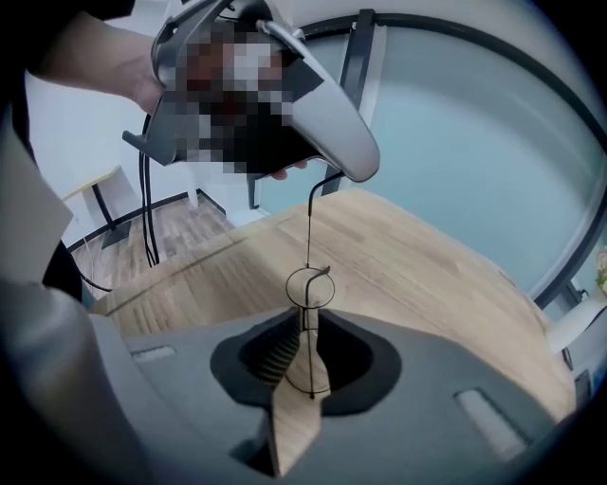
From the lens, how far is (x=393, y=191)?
71.7cm

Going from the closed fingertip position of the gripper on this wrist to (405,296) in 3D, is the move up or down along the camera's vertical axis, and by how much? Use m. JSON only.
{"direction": "down", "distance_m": 0.022}

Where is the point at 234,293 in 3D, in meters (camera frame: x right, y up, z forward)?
(-0.072, -0.055, 0.134)

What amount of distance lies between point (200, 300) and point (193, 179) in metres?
2.286

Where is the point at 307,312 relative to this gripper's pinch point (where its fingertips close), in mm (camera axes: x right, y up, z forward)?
(10, -20, 29)

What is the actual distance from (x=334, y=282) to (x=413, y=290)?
0.392 feet

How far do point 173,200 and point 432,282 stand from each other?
2.772 metres

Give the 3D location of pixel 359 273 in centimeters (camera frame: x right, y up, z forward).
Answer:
(7.4, -4.5, 18.2)

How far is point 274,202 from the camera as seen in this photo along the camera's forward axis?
4.639 feet

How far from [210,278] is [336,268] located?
15.3 centimetres

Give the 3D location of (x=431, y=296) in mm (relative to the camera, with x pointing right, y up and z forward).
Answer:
(181, -83, 159)

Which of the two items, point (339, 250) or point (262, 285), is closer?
point (262, 285)

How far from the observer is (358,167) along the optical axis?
0.242 feet

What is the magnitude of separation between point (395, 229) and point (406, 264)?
12.0cm

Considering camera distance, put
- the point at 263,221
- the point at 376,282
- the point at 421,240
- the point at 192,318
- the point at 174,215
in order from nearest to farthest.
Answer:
the point at 192,318 → the point at 376,282 → the point at 263,221 → the point at 421,240 → the point at 174,215

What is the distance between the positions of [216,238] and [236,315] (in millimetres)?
126

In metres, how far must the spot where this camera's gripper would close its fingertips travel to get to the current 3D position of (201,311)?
0.092

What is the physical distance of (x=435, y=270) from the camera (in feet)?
0.676

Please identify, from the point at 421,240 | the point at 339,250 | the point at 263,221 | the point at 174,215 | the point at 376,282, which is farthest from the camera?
the point at 174,215

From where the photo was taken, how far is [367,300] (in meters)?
0.149

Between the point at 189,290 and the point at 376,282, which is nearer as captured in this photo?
the point at 189,290

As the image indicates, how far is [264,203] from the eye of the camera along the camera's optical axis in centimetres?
154.3

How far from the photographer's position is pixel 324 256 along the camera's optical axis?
0.199 meters

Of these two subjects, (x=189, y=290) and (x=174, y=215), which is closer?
(x=189, y=290)

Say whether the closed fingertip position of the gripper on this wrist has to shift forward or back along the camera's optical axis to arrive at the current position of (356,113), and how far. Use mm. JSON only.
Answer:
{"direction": "back", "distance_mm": 50}

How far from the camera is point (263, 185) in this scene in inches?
55.93

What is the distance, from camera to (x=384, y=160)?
673 mm
